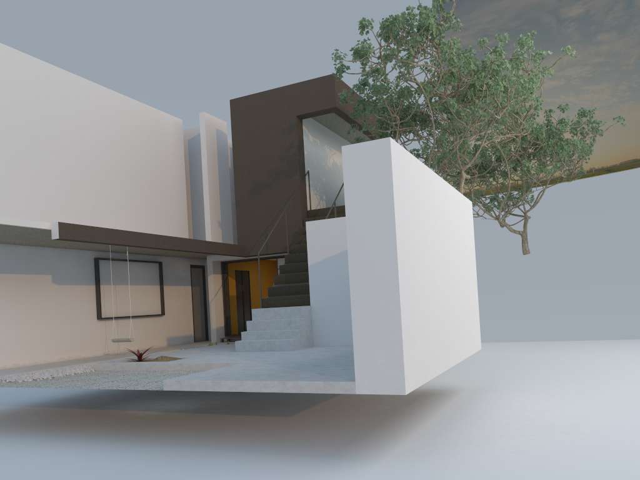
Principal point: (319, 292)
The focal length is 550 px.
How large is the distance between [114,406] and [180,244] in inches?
135

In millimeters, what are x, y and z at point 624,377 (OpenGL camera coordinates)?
(5025, -1416, -9119)

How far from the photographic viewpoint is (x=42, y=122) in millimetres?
10554

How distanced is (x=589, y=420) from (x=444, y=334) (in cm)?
189

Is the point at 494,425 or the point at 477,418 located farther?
the point at 477,418

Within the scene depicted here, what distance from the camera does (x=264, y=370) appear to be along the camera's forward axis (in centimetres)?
655

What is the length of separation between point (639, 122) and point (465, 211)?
46.7 feet

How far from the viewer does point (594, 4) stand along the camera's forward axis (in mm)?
19644

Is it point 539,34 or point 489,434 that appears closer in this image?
point 489,434

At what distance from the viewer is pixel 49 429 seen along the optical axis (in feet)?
25.0

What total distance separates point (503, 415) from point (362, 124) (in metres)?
7.37

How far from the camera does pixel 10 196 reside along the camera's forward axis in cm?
986

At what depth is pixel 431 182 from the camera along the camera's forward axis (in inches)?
253

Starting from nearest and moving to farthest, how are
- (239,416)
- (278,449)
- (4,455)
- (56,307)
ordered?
1. (278,449)
2. (4,455)
3. (239,416)
4. (56,307)

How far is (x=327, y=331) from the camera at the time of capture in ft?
32.0

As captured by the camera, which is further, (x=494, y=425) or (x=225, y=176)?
(x=225, y=176)

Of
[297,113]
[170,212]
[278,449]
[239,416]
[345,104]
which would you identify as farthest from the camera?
[170,212]

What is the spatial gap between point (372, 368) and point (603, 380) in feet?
18.7

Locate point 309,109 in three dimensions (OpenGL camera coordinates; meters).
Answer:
(-0.24, 4.07, -12.28)

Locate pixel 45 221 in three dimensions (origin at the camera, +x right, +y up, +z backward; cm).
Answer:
(-521, 134, -1048)

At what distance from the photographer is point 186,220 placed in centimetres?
1427

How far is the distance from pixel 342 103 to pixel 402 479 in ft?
28.4

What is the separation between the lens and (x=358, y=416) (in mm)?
7265
